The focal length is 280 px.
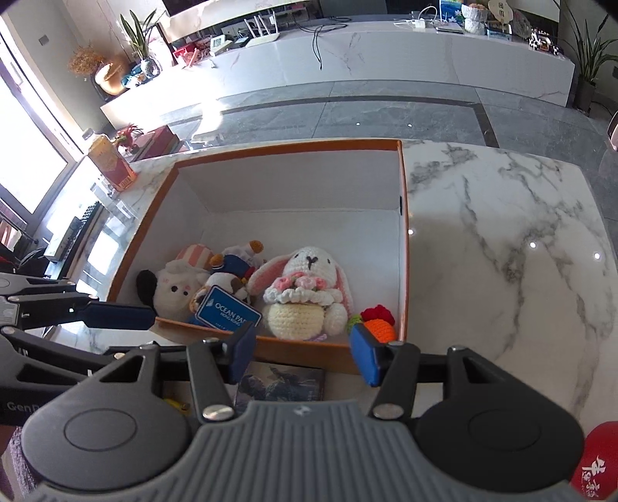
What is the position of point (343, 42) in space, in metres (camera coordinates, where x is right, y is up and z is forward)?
(0.207, 1.153, 1.197)

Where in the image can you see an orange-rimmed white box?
(404, 247)

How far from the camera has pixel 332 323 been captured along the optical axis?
0.266 metres

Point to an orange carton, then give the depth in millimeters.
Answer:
(110, 164), 533 millimeters

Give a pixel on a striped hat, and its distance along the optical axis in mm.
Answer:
(195, 255), 339 mm

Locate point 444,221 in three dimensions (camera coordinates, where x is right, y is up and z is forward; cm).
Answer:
(18.4, 5.1, 34.6)

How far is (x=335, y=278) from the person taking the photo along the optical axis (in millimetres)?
297

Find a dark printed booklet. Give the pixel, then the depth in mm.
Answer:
(282, 384), 269 mm

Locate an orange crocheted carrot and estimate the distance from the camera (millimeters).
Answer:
(377, 321), 266 millimeters

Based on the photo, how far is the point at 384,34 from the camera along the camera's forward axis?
109.5 centimetres

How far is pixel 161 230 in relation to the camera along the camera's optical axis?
1.132ft

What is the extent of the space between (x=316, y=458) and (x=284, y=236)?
0.358m

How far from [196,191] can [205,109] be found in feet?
5.345

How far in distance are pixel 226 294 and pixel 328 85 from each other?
1.545 meters

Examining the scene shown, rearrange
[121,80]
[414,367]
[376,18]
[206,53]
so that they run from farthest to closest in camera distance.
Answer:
[121,80]
[206,53]
[376,18]
[414,367]

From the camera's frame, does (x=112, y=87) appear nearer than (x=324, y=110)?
No

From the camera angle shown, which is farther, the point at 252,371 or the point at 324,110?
the point at 324,110

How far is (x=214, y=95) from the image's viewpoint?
166.7 centimetres

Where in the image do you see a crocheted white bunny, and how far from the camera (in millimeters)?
(309, 294), 250 millimeters

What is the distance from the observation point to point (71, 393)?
0.157ft

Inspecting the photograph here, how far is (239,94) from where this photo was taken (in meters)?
1.635

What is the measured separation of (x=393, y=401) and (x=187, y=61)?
2.133m

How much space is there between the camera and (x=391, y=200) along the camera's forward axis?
0.352 metres
